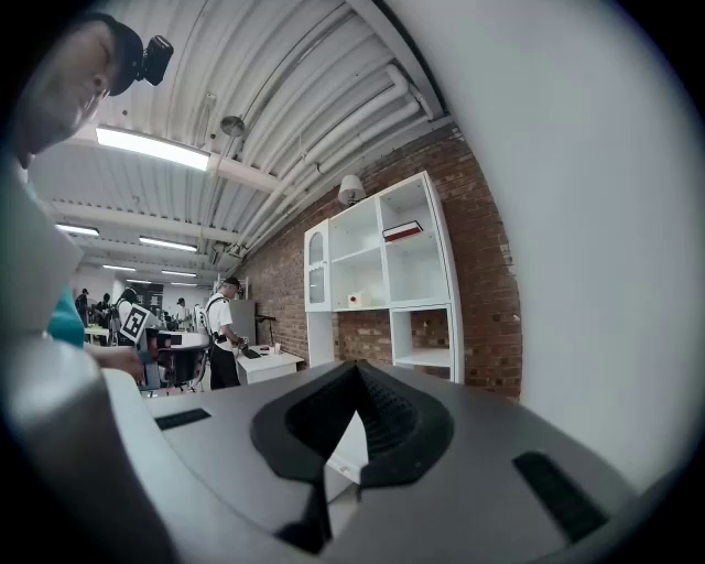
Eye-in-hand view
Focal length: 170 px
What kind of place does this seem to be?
A large indoor workspace
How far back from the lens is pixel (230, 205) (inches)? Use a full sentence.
The depth of pixel (230, 205) is 88.2 inches.
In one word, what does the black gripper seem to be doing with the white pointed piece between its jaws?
Holding
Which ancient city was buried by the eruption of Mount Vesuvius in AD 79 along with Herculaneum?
The Roman city of Pompeii was buried by that eruption.
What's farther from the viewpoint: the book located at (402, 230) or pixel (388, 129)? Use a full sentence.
As for the book located at (402, 230) and pixel (388, 129), the farther away is pixel (388, 129).
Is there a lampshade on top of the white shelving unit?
Yes, a white one
